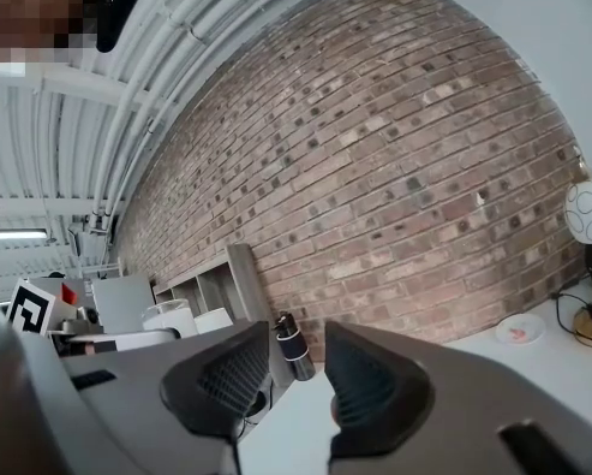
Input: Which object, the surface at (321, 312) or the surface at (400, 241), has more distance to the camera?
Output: The surface at (321, 312)
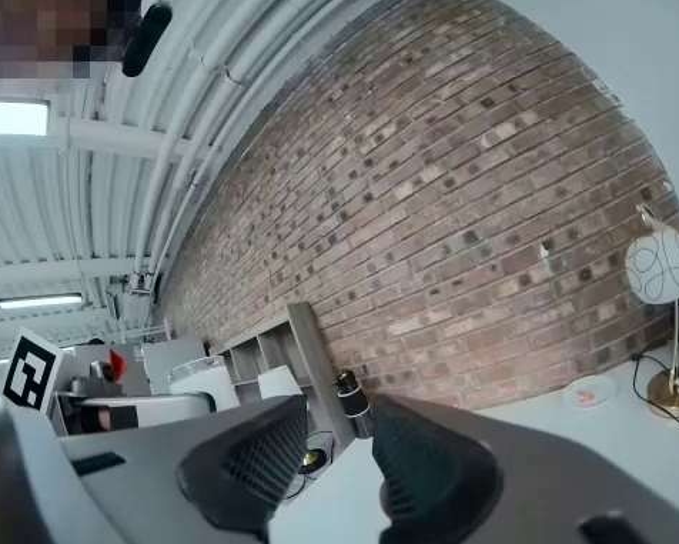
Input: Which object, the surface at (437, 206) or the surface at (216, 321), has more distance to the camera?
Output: The surface at (216, 321)
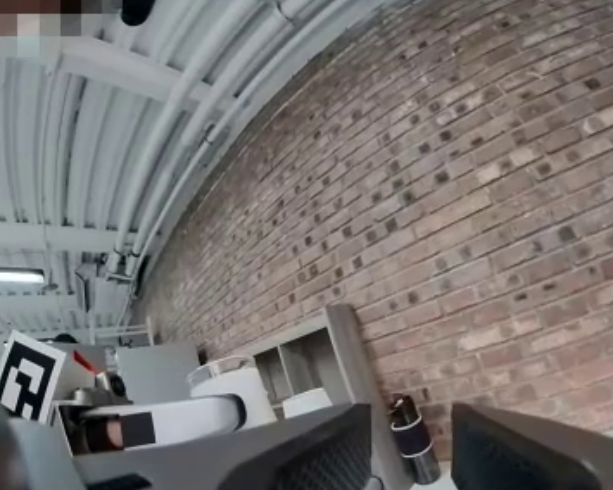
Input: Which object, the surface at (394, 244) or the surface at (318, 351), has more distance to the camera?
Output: The surface at (318, 351)
